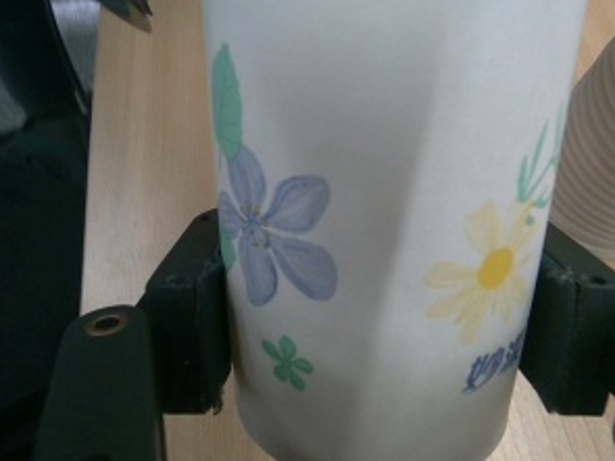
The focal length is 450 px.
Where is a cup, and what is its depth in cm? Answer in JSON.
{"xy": [390, 78], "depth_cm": 5.0}
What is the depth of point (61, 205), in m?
0.304
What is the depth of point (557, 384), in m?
0.075
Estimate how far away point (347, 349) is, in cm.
6.5
